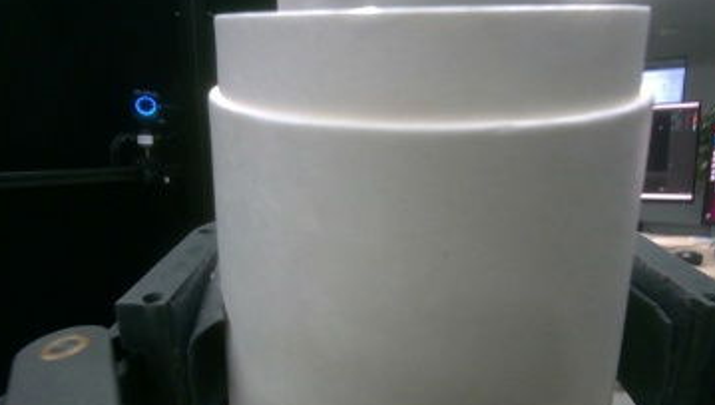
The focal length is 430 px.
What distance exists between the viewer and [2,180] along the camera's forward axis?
1.080 m

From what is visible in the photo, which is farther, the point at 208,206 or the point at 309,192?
the point at 208,206

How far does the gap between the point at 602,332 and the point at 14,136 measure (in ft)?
4.584

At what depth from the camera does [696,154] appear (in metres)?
1.451

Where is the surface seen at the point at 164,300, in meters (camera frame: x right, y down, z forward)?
(-0.029, 0.015, 0.065)

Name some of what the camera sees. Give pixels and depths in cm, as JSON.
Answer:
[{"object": "cup", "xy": [425, 272], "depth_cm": 4.9}]

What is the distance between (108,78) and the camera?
1270 millimetres

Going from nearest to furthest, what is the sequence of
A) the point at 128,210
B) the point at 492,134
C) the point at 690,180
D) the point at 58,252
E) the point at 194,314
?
the point at 492,134 < the point at 194,314 < the point at 58,252 < the point at 128,210 < the point at 690,180

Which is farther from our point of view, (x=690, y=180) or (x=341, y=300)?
(x=690, y=180)

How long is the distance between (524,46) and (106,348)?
2.59 inches

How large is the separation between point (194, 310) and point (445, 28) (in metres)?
0.057

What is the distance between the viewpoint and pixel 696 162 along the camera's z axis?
1.452 metres

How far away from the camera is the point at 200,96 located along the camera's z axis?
141.7cm

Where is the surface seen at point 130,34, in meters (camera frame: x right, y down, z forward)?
(-0.676, -0.499, 1.309)

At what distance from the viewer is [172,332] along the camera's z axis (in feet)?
0.212

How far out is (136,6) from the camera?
1317mm

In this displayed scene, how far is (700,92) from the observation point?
3.397 meters

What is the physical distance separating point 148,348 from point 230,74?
0.137ft
